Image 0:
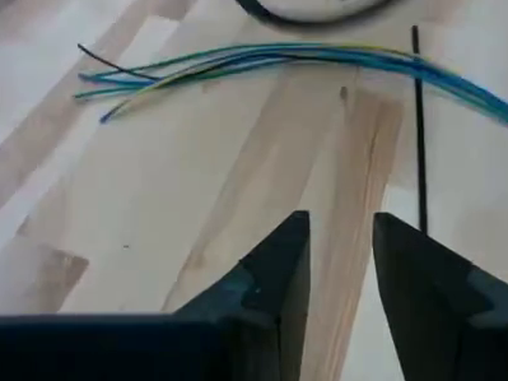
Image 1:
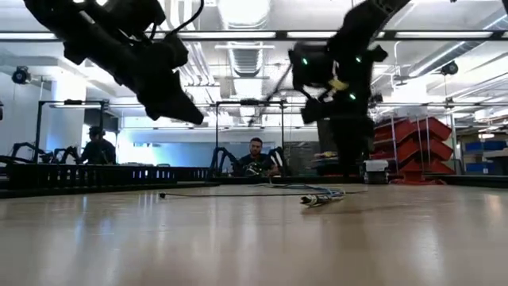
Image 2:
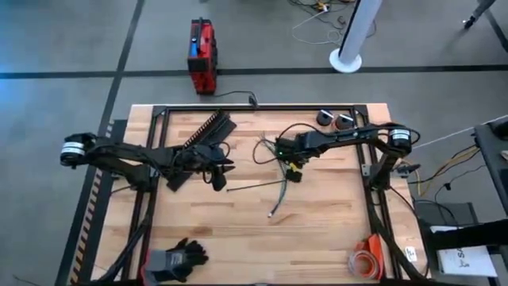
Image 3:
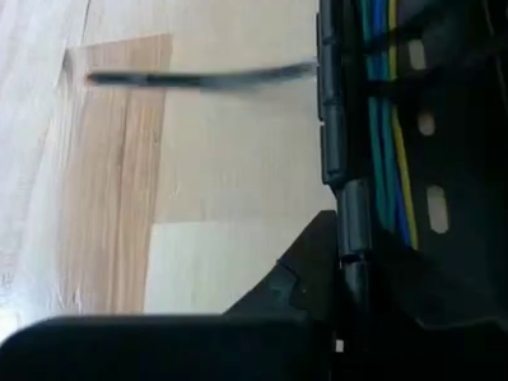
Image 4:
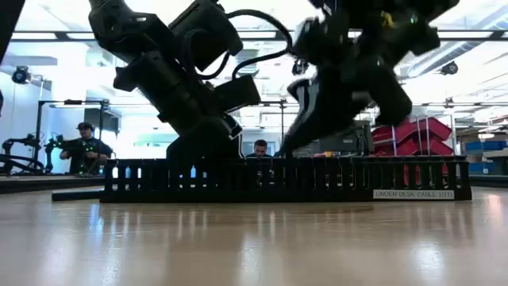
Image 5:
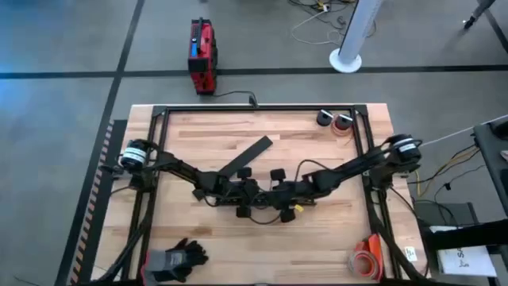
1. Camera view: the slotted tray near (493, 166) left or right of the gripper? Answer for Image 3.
right
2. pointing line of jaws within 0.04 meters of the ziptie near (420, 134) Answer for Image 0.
No
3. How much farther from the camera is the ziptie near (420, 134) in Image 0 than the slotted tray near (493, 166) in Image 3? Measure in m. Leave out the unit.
0.179
